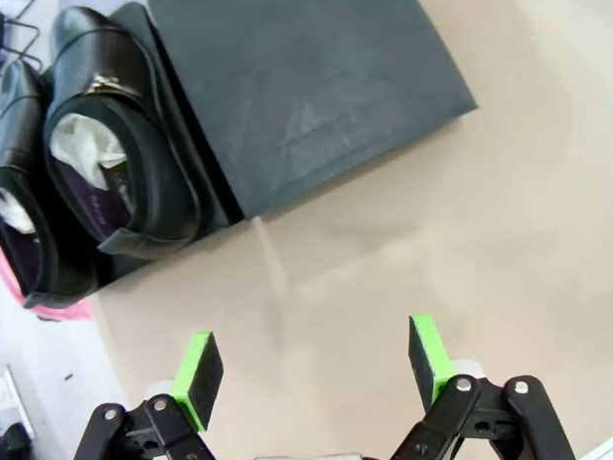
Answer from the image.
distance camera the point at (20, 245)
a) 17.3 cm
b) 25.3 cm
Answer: b
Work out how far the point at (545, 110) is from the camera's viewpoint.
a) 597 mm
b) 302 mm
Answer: b
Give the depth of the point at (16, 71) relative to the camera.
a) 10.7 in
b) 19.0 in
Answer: a
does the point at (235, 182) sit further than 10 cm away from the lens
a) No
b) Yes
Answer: b
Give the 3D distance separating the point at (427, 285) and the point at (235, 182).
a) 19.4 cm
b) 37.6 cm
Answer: a
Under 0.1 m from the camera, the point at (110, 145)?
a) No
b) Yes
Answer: a
